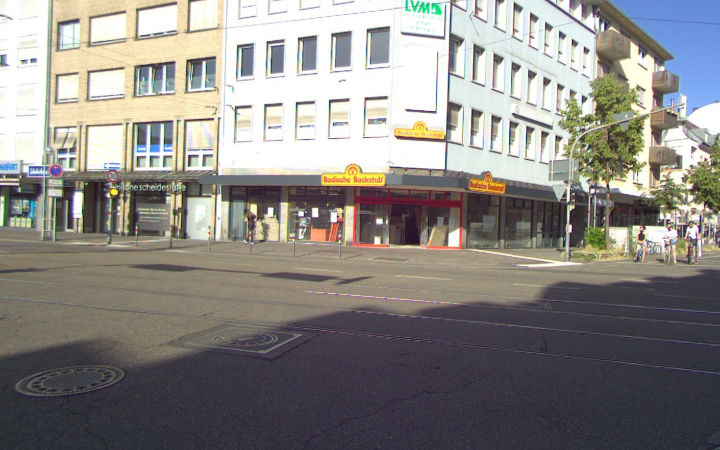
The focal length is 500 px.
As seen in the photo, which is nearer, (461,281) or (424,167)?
(461,281)

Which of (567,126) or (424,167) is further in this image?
(567,126)

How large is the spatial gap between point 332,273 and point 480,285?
333 centimetres

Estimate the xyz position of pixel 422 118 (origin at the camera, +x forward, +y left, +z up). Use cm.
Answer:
(2273, -283, 464)

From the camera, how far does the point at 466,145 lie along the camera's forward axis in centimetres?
2467

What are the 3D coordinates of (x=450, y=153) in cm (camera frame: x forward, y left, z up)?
(2371, -426, 326)

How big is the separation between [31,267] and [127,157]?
19.7 meters

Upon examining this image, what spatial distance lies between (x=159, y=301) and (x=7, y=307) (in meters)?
1.88

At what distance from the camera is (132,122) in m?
28.7

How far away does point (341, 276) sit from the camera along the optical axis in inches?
440

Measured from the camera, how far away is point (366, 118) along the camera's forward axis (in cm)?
2338

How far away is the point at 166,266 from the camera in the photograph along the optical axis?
1168 centimetres

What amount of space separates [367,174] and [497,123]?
9388mm

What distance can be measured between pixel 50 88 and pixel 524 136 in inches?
1136

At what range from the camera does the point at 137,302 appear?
7.24 m

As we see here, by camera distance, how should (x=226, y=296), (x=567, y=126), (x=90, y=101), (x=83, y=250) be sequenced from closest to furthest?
(x=226, y=296)
(x=83, y=250)
(x=567, y=126)
(x=90, y=101)

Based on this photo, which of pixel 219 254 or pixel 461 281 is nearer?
pixel 461 281

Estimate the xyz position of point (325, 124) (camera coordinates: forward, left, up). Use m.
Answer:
(23.78, 1.66, 4.56)

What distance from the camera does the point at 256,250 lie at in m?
19.1

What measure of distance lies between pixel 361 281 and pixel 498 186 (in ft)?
48.9

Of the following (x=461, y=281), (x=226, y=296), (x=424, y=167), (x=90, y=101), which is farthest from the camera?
(x=90, y=101)

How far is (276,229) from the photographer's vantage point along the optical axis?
2465cm

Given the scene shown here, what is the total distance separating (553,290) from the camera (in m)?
10.5
